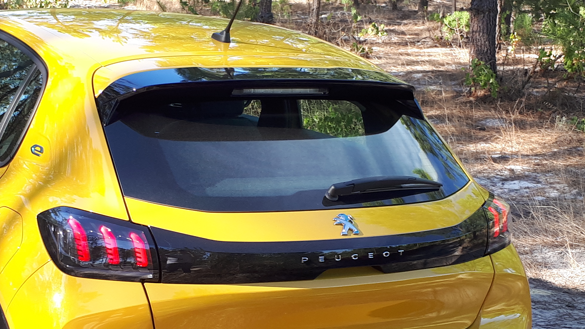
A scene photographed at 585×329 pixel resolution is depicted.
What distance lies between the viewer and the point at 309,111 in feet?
9.55

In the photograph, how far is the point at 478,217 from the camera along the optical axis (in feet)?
9.42

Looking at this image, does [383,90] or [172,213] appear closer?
[172,213]

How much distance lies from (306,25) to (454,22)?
354 cm

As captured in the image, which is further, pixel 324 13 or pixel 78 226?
pixel 324 13

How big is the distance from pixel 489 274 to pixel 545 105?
404 inches

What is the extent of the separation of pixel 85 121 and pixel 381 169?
3.06ft

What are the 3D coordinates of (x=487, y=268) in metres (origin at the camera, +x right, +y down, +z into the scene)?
(0.61, 0.33, 2.82)

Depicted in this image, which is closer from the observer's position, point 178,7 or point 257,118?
point 257,118

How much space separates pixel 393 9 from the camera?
107ft

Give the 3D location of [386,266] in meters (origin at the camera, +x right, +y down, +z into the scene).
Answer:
(0.27, 0.30, 2.55)

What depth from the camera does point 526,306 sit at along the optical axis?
293cm

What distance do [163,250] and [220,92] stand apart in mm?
628

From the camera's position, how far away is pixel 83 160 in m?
2.50

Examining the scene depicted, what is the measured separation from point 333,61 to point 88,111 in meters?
0.98

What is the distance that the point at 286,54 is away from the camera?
315 cm

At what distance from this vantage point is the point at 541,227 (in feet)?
22.3

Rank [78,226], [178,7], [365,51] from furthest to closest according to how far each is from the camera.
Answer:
[178,7] → [365,51] → [78,226]

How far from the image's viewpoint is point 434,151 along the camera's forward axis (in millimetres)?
3087

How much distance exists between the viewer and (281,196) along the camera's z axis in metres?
2.55

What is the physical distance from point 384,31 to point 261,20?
4.04 m

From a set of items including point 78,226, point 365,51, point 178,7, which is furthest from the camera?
point 178,7

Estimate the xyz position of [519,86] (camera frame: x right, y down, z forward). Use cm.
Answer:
(323, -110, 1322)
